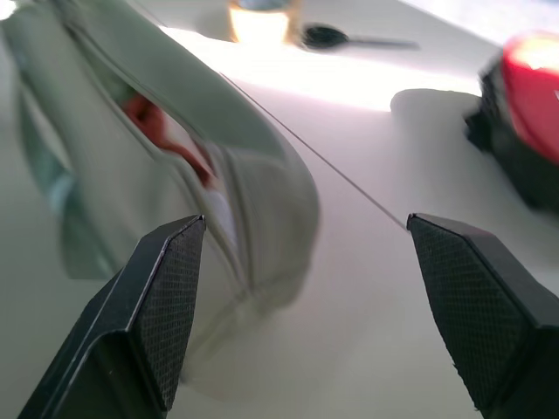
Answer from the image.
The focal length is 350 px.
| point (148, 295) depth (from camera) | 62 mm |
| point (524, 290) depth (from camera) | 61 mm |
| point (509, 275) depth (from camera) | 64 mm |
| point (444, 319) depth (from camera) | 81 mm |
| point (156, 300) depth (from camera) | 65 mm |
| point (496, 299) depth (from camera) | 63 mm |
